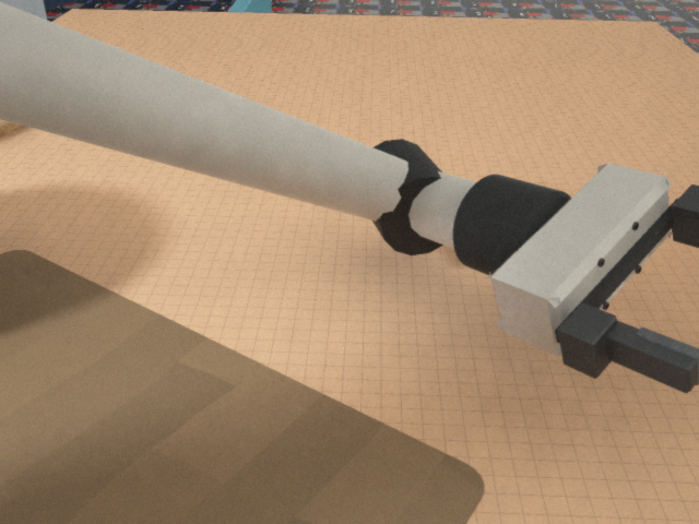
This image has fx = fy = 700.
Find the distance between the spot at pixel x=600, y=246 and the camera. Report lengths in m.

0.378 meters

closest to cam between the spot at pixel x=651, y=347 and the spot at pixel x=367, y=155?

the spot at pixel x=651, y=347

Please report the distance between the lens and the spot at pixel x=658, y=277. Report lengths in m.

0.521 meters

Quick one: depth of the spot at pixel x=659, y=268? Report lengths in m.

0.532 meters

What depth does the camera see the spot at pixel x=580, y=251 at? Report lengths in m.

0.379 meters

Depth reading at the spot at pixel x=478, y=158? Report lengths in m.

0.697 meters

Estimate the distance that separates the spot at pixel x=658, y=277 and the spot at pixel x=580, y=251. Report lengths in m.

0.177 meters

